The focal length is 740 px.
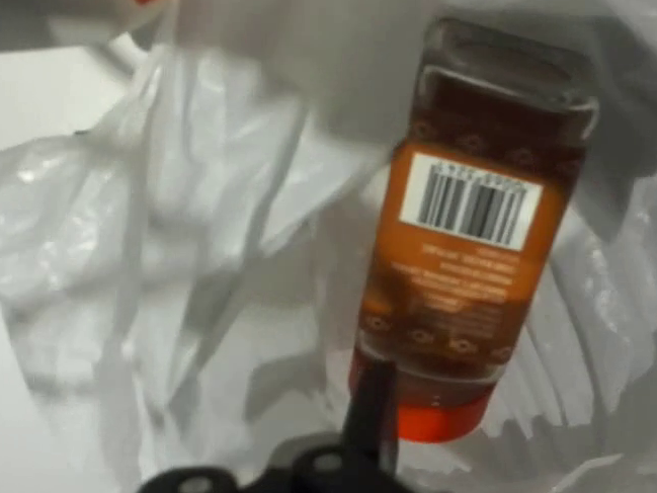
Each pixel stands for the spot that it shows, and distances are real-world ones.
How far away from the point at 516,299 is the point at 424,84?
0.184 ft

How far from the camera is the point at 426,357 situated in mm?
188

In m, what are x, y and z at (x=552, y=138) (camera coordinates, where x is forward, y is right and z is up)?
(0.157, 0.048, 0.024)

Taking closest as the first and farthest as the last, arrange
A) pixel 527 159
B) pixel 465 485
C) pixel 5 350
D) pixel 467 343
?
pixel 527 159 < pixel 467 343 < pixel 465 485 < pixel 5 350

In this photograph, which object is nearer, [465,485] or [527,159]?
[527,159]

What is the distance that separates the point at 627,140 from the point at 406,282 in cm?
7.2

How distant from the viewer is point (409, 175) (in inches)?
6.65

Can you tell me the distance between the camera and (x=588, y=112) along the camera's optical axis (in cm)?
15.4

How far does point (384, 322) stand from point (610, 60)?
3.42 inches

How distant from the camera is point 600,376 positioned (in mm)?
225

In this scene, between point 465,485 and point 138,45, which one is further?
point 465,485

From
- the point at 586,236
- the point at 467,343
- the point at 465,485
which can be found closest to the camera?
the point at 467,343

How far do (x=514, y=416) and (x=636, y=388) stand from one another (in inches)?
1.66

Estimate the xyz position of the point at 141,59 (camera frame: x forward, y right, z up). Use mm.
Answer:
(218, -50, 51)

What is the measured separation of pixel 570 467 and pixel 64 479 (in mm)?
207

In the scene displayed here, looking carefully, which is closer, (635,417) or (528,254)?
(528,254)

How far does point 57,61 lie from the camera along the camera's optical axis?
0.745ft

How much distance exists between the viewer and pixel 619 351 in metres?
0.219

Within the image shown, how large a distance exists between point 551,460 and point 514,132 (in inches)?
5.24

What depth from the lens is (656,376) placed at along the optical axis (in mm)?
216

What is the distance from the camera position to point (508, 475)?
245 millimetres

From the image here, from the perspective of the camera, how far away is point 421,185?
0.553 ft

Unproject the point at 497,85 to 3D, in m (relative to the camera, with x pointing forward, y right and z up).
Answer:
(0.156, 0.036, 0.034)
